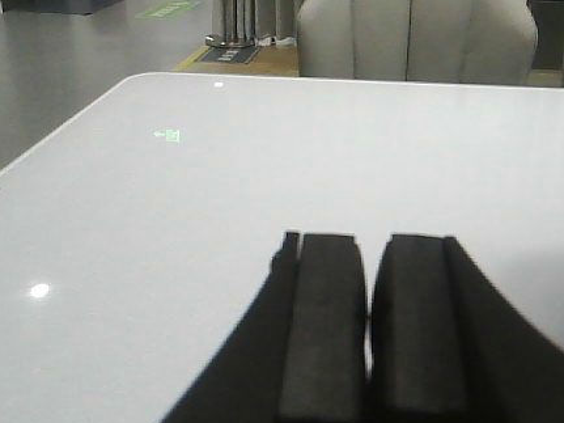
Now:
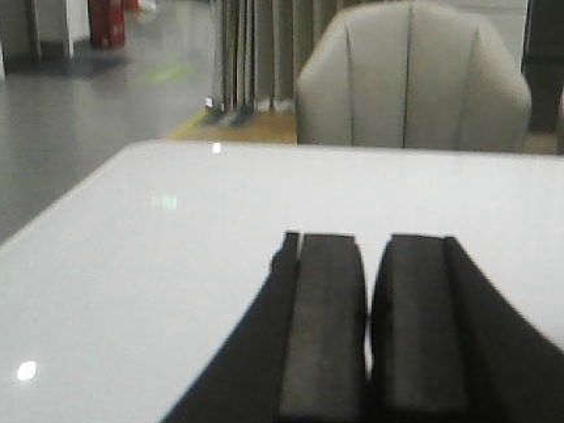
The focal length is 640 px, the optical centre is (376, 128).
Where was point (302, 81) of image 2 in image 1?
[303, 16]
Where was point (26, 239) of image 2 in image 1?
[29, 162]
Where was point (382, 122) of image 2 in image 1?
[385, 56]
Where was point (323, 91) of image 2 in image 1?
[325, 25]
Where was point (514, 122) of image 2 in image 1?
[519, 55]
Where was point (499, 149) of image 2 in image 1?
[502, 85]
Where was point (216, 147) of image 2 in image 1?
[218, 82]
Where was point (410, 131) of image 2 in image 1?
[412, 65]
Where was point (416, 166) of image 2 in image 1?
[420, 97]
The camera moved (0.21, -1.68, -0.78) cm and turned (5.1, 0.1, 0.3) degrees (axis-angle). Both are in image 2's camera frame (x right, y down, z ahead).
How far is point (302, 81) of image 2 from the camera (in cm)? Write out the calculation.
In image 1: (303, 16)
Lens distortion: small
Without the rotation = (303, 16) rotated by (-5.1, -0.1, -0.3) degrees = (302, 74)
Parallax in y = 74 − 81 = -7 px, too small to triangulate
Depth by eye ≈ 128.4 cm
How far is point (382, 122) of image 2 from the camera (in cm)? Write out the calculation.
In image 1: (385, 56)
Lens distortion: small
Without the rotation = (385, 56) rotated by (-5.1, -0.1, -0.3) degrees = (384, 113)
Parallax in y = 113 − 122 = -9 px, too small to triangulate
Depth by eye ≈ 138.5 cm
